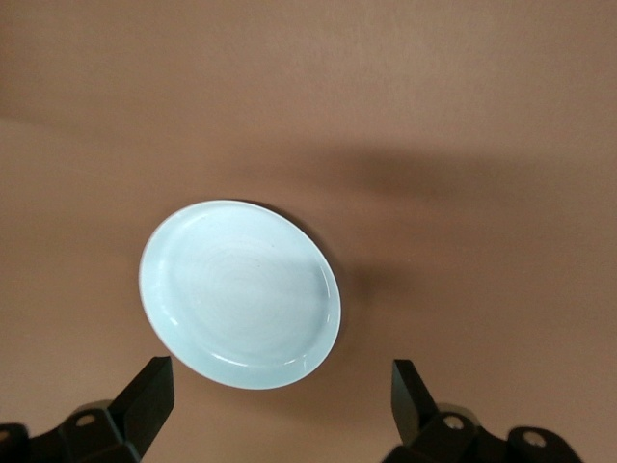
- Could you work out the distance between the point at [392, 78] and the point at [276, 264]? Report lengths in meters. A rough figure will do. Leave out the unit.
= 0.18
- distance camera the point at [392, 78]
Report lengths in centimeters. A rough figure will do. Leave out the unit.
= 27
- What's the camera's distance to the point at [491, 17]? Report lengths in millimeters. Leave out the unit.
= 243
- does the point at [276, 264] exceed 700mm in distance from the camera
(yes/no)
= no
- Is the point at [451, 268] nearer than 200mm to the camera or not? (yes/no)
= no
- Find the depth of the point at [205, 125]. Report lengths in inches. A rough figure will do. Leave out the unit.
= 12
